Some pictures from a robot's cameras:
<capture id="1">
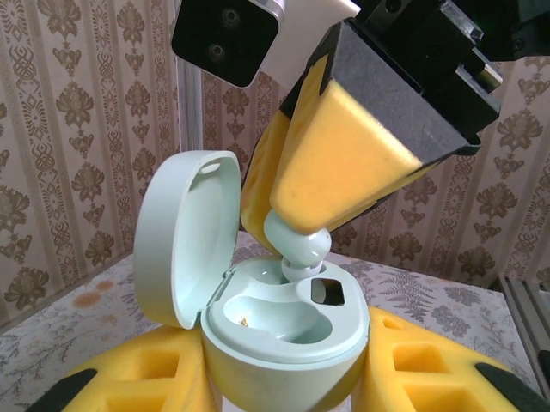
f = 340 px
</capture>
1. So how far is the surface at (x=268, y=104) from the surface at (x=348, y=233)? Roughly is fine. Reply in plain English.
34 cm
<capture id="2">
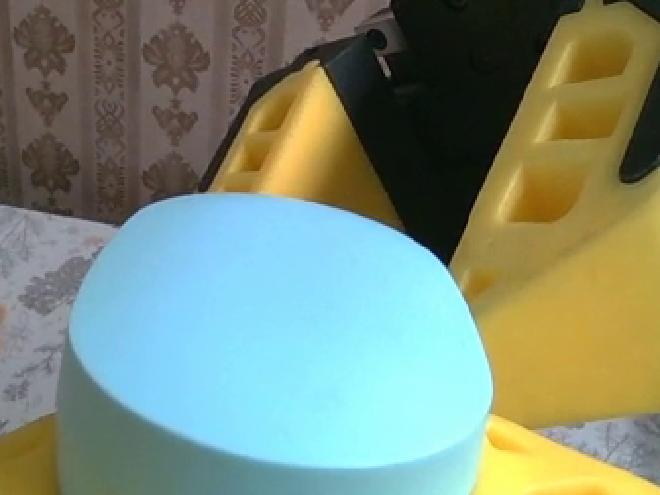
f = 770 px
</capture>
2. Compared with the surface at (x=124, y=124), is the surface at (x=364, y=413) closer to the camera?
yes
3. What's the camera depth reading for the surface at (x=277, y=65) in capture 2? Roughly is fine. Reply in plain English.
71 cm.
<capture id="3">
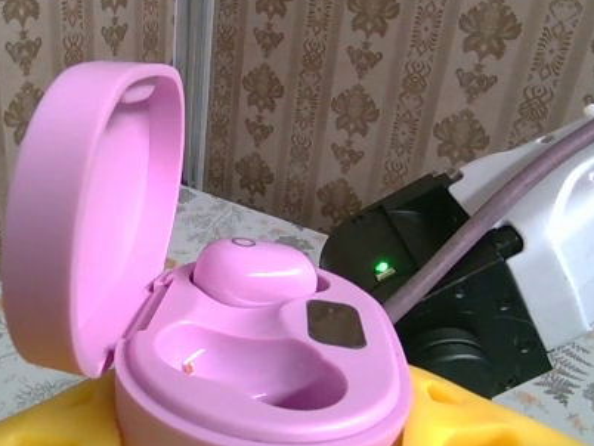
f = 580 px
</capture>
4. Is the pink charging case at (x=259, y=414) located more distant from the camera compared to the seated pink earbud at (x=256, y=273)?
no
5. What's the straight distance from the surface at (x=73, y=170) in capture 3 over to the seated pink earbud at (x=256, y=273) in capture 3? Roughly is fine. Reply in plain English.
That's roughly 4 cm.
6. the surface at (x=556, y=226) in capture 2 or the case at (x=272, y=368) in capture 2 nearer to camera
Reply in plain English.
Should be the case at (x=272, y=368) in capture 2.
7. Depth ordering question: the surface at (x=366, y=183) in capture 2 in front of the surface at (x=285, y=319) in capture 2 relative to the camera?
no
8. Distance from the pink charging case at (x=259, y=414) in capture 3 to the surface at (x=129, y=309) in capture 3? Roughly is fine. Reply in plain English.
The distance is about 4 cm.
